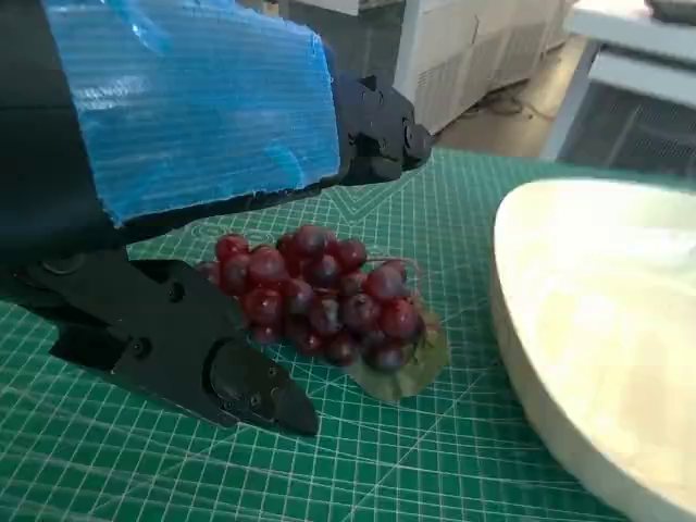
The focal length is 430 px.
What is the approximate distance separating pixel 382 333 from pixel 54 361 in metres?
0.167

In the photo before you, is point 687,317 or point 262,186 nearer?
point 262,186

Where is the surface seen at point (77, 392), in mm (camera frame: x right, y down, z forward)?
(-130, 62, 204)

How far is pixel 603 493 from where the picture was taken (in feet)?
0.575

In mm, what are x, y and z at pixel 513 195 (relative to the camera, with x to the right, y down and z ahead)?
(109, -45, 277)

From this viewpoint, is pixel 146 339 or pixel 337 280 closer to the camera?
pixel 146 339

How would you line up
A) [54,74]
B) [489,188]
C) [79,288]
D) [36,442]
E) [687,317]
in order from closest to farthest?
[54,74] < [79,288] < [36,442] < [687,317] < [489,188]

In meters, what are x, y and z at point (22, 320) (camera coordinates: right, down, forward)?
(-0.177, 0.031, 0.231)

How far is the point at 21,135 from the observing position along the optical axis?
0.047 meters

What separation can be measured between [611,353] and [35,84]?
0.290 m

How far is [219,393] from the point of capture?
0.090m

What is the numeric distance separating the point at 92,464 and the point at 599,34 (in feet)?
4.374

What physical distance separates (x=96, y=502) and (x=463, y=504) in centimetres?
15.1

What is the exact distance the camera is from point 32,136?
47 millimetres

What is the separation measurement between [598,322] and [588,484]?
12.2cm

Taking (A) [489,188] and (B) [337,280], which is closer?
(B) [337,280]

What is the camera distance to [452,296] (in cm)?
27.8

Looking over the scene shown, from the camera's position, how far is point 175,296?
8.7 cm

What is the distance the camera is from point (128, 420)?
0.641 ft

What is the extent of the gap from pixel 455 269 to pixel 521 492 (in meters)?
0.148

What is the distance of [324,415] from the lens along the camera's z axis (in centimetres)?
20.6

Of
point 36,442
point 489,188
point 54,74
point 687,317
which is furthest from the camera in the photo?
point 489,188

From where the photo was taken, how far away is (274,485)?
17.9cm
